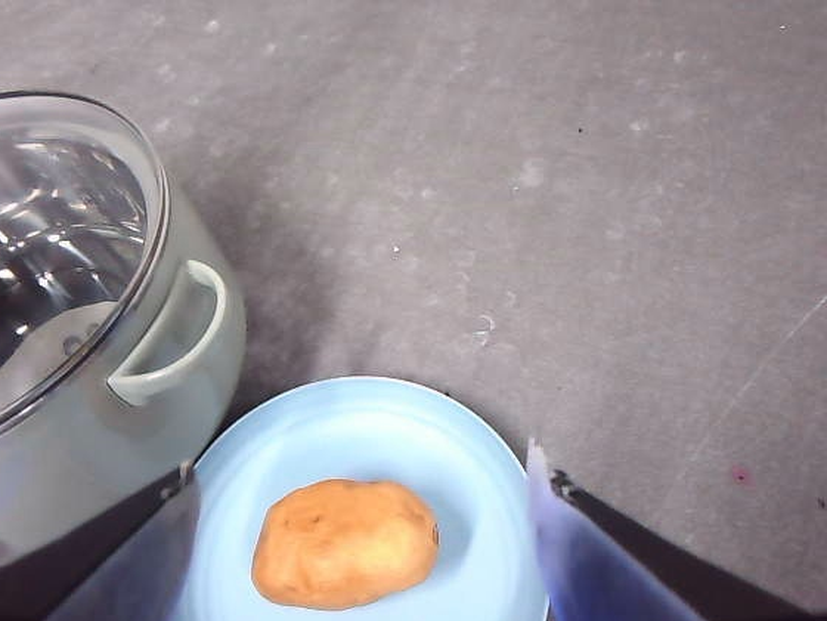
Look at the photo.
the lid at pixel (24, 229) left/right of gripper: left
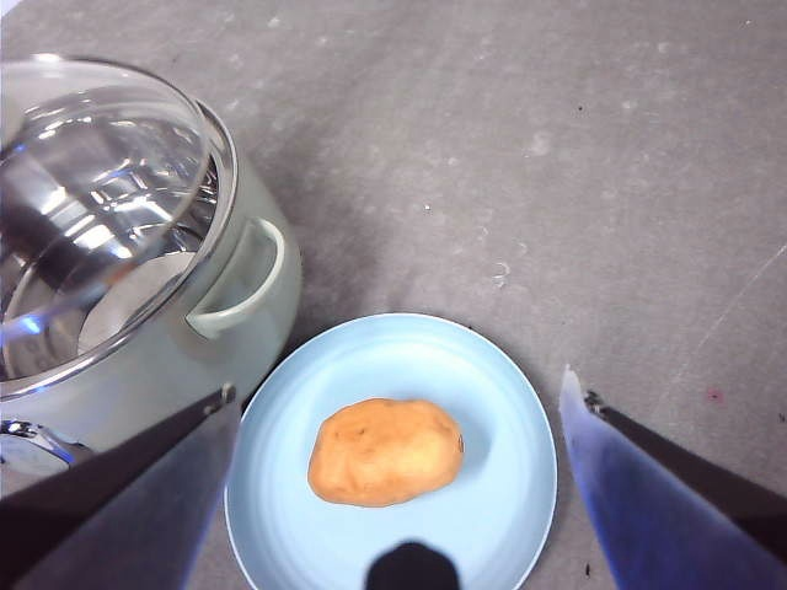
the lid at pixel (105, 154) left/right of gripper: left
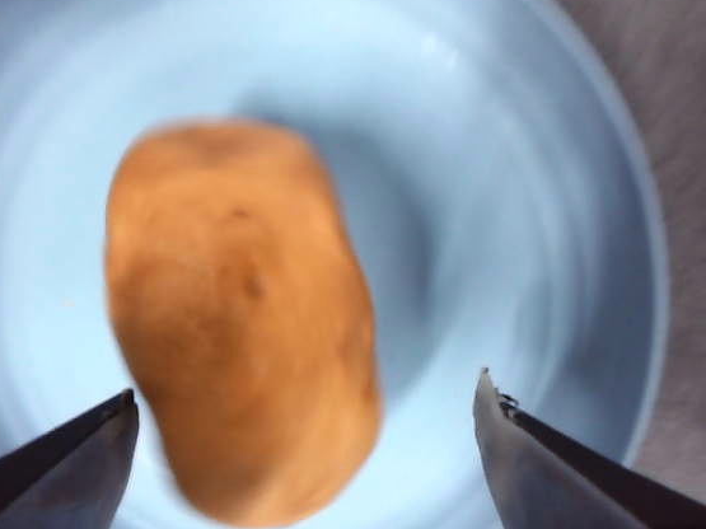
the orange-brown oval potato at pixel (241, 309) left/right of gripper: left
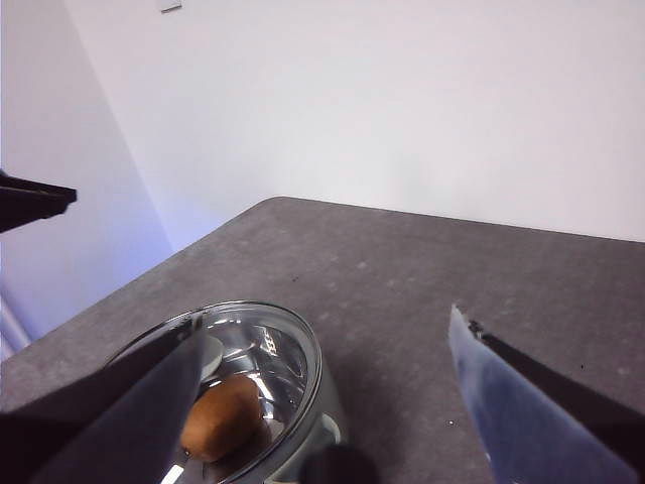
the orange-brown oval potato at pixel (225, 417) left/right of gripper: left
